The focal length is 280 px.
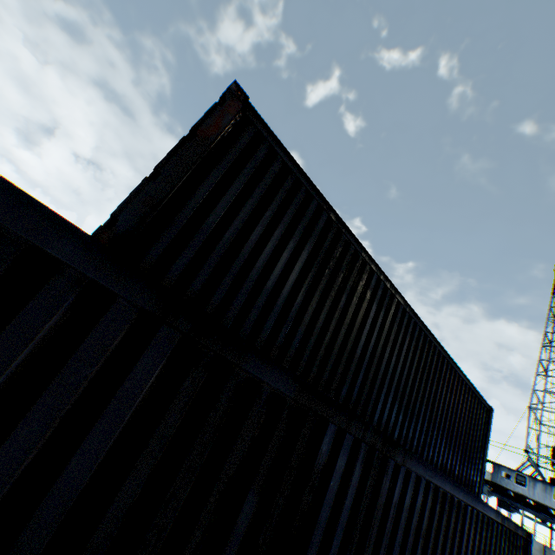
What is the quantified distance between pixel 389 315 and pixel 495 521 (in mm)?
4149

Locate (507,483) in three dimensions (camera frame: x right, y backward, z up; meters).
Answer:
(21.62, -26.06, -19.34)

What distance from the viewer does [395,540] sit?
3109 mm

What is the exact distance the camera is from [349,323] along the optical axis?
16.6ft

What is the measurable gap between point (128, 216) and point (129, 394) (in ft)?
6.38

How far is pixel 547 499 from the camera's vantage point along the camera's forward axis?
23938 mm

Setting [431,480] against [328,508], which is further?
[431,480]

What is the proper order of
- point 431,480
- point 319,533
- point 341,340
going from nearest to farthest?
point 319,533 < point 431,480 < point 341,340

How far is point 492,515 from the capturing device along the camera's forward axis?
16.5 ft

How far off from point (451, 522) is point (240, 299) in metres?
4.43

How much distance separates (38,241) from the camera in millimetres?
1337

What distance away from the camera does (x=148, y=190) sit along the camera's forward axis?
117 inches

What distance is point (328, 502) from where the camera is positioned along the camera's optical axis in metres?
2.49

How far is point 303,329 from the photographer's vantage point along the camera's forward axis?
4.34 m

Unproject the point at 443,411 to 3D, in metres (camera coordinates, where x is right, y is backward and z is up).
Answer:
(4.36, -7.28, -3.51)

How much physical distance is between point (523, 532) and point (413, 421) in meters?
3.42

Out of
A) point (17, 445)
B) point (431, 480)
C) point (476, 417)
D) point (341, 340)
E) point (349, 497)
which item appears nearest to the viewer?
point (17, 445)

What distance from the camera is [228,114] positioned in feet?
11.9

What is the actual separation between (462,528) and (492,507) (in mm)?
1344

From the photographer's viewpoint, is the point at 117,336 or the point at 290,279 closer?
the point at 117,336

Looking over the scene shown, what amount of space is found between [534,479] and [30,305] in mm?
38639

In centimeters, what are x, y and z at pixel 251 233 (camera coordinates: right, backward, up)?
(-35, -383, 60)
